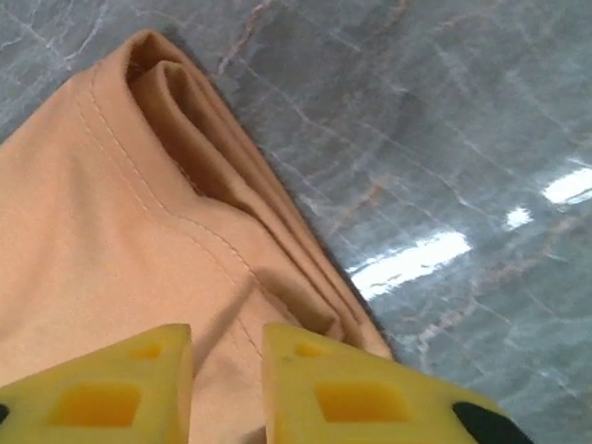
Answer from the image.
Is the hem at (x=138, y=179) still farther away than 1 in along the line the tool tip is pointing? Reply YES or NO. YES
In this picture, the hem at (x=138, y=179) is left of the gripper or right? Left
